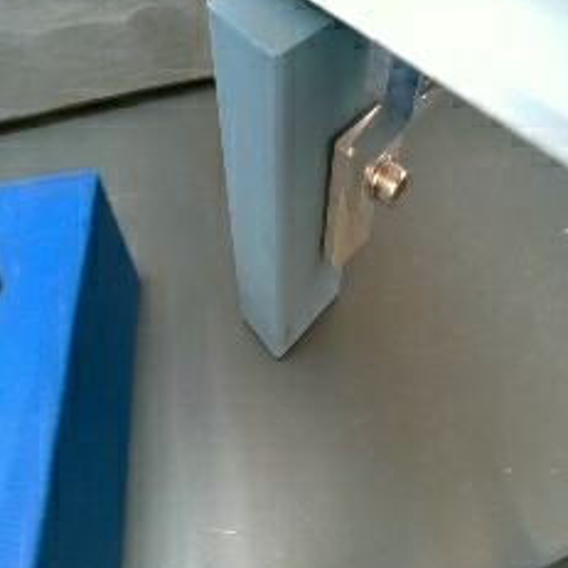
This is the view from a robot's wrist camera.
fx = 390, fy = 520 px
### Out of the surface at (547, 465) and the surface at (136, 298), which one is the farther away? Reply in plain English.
The surface at (136, 298) sits farther back.

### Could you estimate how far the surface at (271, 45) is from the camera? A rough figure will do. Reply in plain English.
About 9 centimeters from the camera.

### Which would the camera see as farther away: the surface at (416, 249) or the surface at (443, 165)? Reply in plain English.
The surface at (443, 165).

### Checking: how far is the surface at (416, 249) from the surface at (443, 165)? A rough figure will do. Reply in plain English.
Just about 6 centimeters.

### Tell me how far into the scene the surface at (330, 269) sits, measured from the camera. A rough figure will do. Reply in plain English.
16 centimeters, roughly.

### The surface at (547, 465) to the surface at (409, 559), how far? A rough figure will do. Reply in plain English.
It comes to 6 centimeters.

